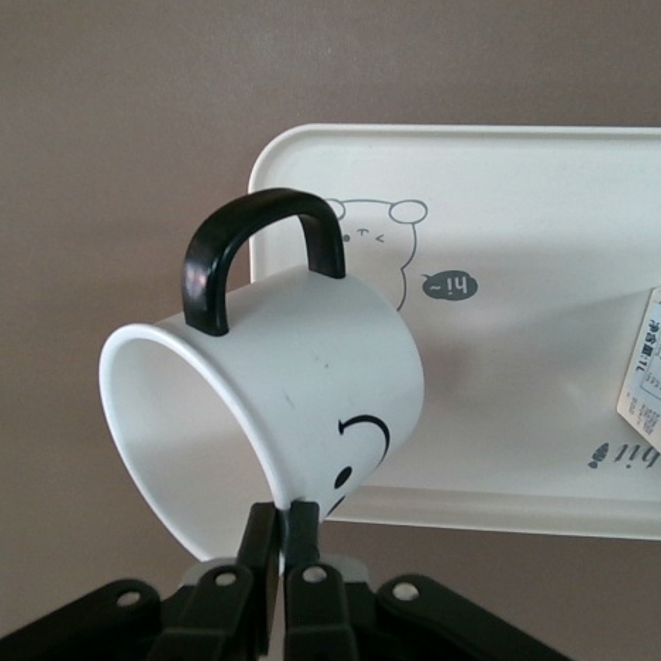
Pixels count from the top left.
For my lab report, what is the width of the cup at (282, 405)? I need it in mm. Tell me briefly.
Around 102 millimeters, I'd say.

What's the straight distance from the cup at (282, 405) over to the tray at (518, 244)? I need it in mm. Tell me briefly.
Looks like 183 millimeters.

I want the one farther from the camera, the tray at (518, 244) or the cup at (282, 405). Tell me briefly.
The more distant is the tray.

